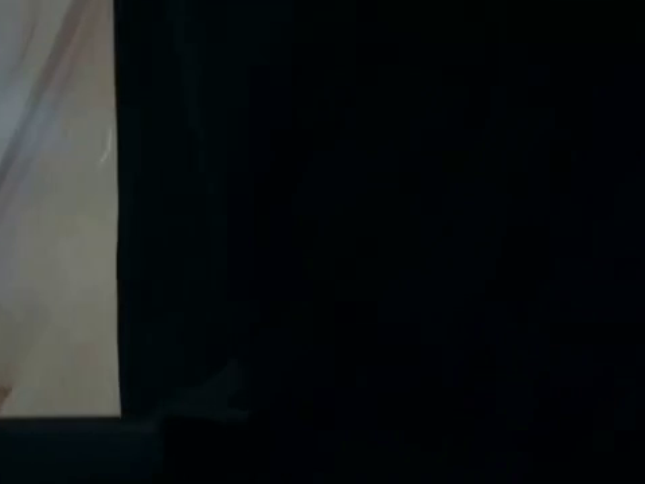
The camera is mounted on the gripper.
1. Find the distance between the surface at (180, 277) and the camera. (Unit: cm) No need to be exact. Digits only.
14
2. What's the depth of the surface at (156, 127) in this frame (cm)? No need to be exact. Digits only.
14
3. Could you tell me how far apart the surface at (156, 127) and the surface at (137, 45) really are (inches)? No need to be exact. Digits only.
1
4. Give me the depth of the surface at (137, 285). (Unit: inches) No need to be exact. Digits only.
6
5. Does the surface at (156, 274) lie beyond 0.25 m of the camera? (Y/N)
N
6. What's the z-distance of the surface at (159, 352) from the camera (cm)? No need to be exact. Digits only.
15
